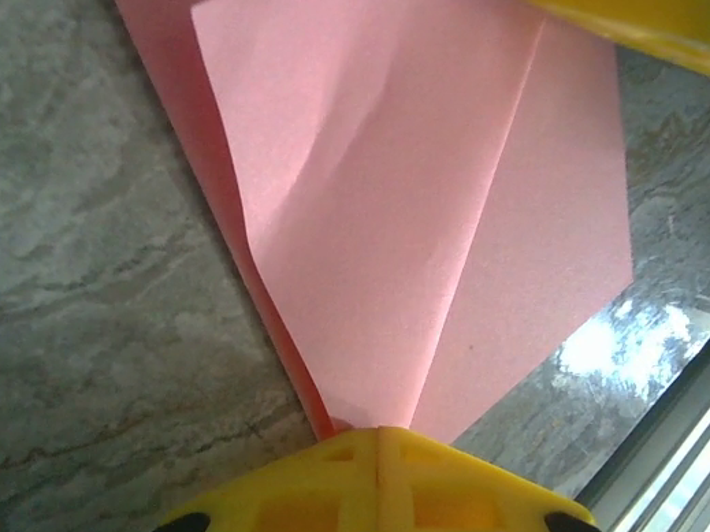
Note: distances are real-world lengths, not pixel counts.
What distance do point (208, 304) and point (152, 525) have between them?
3.4cm

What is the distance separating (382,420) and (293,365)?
2.3 cm

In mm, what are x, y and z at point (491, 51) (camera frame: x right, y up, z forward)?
(23, 37, 90)

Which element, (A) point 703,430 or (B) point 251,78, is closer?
(B) point 251,78

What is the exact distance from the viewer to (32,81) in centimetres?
5.8

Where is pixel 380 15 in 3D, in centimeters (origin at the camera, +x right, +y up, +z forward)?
(0.4, 3.6, 7.7)

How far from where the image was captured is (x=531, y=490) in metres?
0.069

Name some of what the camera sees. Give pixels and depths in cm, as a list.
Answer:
- paper [428, 216]: 9.1 cm

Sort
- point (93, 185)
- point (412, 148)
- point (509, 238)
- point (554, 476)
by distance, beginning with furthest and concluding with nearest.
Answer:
point (554, 476) → point (509, 238) → point (412, 148) → point (93, 185)

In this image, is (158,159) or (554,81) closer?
(158,159)

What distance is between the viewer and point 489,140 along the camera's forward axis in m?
0.095

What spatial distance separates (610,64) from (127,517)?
124 millimetres

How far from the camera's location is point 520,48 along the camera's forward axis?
0.094 metres

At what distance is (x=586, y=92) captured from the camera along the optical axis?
0.110 metres

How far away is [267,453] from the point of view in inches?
3.47

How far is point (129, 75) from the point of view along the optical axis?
0.063 meters

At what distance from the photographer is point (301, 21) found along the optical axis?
2.79 inches

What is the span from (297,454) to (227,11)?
0.062 meters
